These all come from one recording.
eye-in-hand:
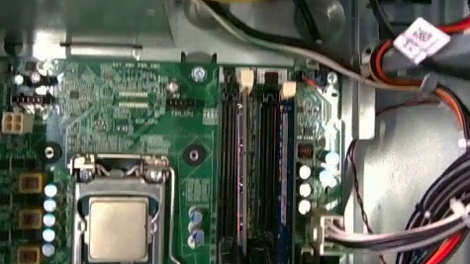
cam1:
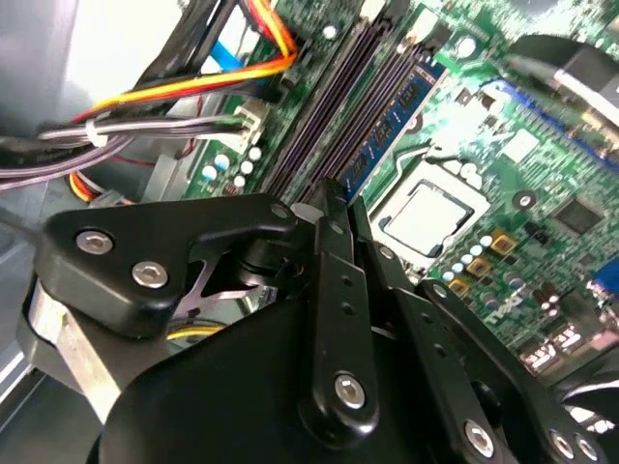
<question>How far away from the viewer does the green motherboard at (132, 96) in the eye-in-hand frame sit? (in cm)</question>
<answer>20.9</answer>
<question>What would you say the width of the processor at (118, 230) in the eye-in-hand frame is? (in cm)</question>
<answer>3.0</answer>
